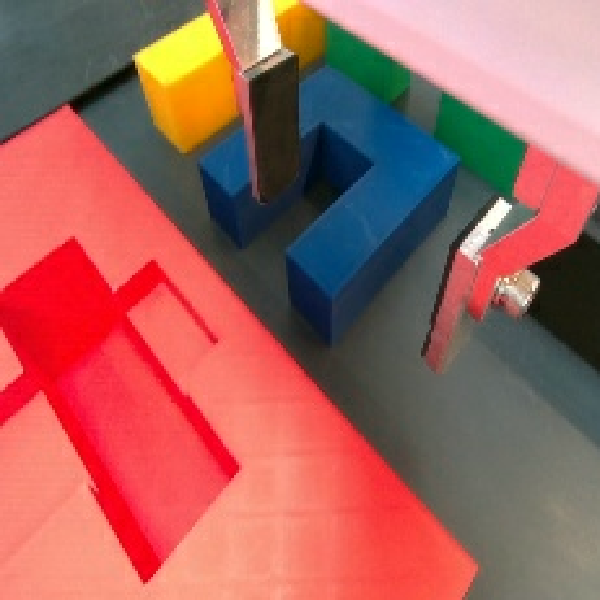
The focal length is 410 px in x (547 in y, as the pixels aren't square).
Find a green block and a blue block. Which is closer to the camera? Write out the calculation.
Green block: at (344, 53), depth ≈ 28.7 cm
Blue block: at (393, 177), depth ≈ 20.9 cm
Depths: 20.9 < 28.7
Answer: blue block
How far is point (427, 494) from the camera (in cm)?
17.0
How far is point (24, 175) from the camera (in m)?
0.17
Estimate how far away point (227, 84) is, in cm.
26.3
